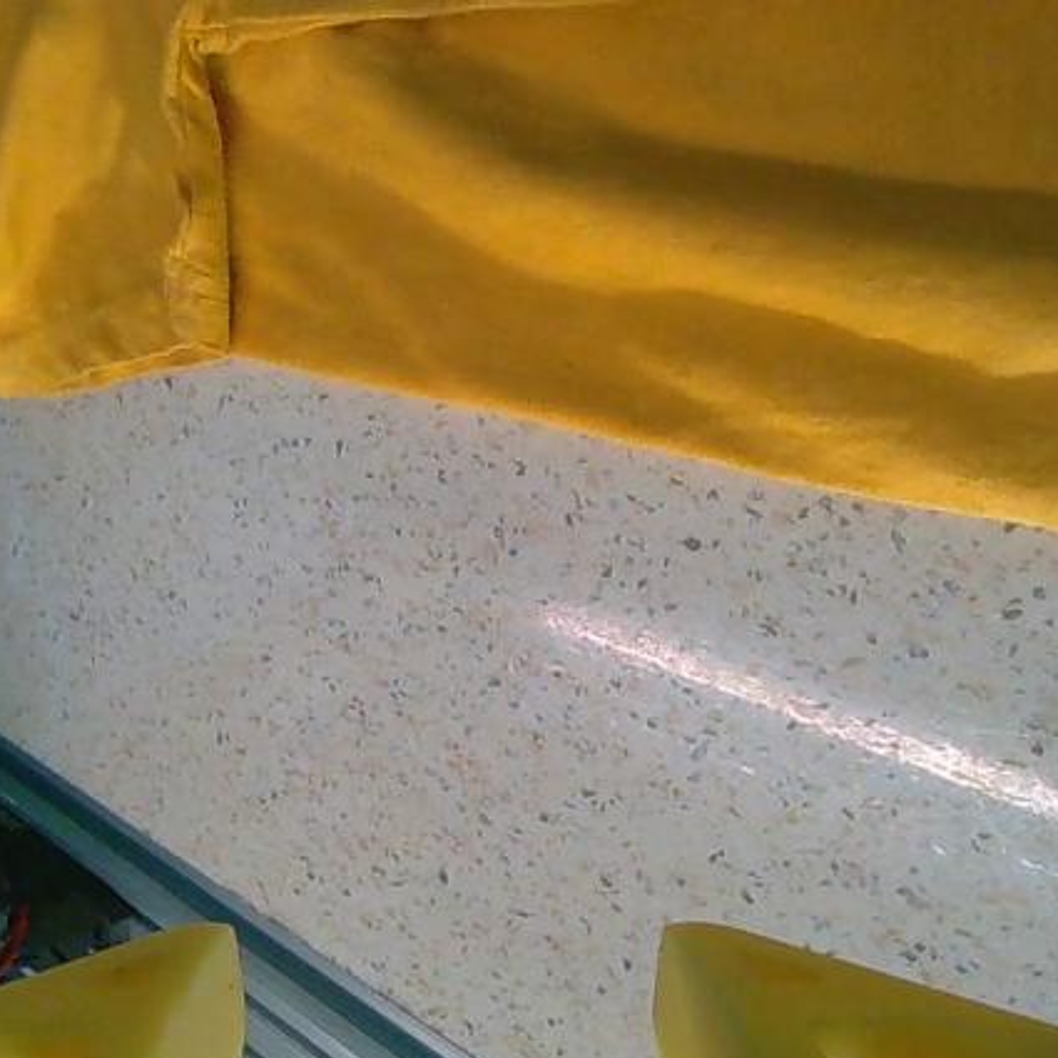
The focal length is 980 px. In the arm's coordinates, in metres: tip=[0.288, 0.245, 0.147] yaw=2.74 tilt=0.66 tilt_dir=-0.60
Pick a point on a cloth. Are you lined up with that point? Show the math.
Cloth: pixel (862, 247)
Where the gripper would land, going straight down: (855, 596)
Offset right in the image ≈ -0.004 m
Offset up in the image ≈ 0.067 m
Image right, in the arm's axes = (cos(yaw), sin(yaw)) = (cos(2.74), sin(2.74)) = (-0.920, 0.391)
Image up, in the arm's axes = (-sin(yaw), cos(yaw)) = (-0.391, -0.920)
Move = offset right × image right + offset up × image up = -0.004 × (-0.920, 0.391) + 0.067 × (-0.391, -0.920) = (-0.023, -0.063) m
New position = tip + move = (0.288, 0.245) + (-0.023, -0.063) = (0.265, 0.182) m
Length of the move = √((-0.023)² + (-0.063)²) = 0.067 m
Lined up (within 0.02 m)? 0.067 ≥ 0.02, so no
